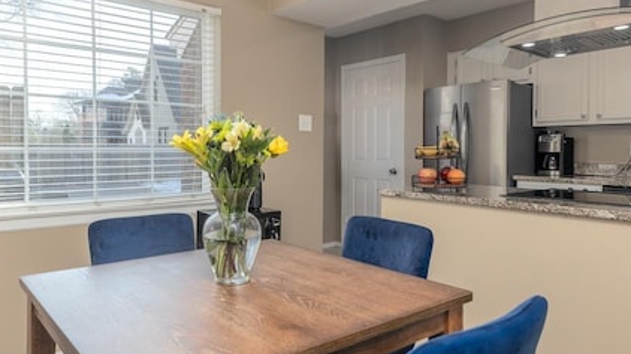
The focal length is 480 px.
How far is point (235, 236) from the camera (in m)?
1.53
